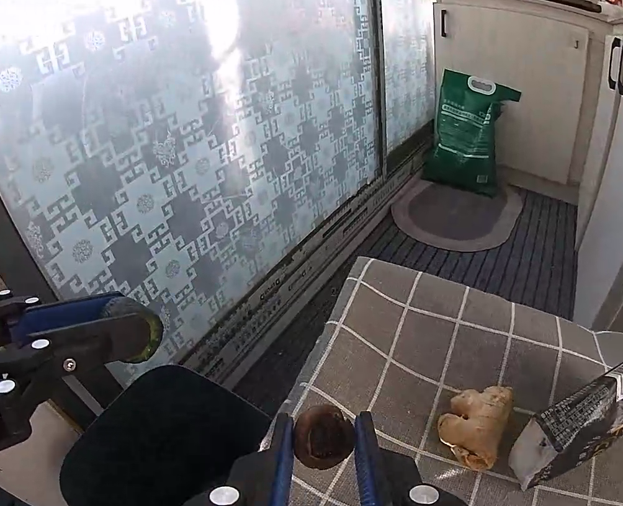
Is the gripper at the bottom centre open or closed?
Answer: Closed around a round brown object
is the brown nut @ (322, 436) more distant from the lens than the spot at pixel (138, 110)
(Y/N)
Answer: N
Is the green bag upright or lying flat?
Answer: The green bag is standing upright.
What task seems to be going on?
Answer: Picking up or moving a round brown item
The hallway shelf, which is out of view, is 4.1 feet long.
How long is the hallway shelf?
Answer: The hallway shelf is 4.1 feet long.
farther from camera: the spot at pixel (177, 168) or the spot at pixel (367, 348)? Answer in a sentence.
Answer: Of the spot at pixel (177, 168) and the spot at pixel (367, 348), the more remote from the camera is the spot at pixel (177, 168).
